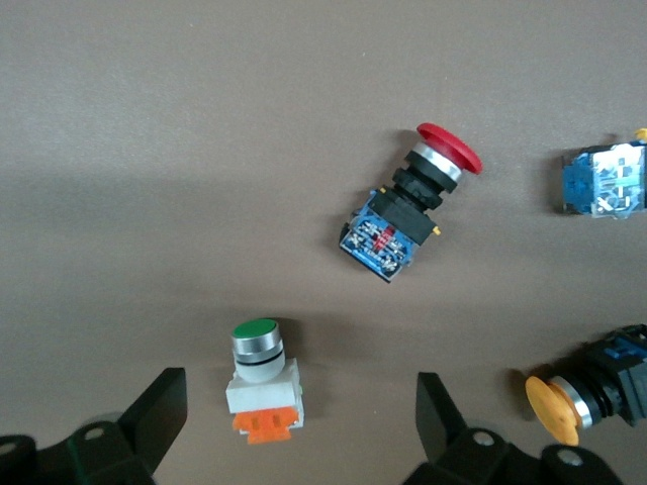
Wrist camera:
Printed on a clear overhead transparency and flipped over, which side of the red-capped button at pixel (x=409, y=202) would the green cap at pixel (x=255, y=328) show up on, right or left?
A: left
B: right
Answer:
B: right
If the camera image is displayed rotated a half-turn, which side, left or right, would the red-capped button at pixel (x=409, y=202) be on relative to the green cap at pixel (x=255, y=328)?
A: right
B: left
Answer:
B: left
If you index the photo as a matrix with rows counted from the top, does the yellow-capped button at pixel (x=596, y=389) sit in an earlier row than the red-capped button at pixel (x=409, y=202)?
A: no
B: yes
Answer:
A: no
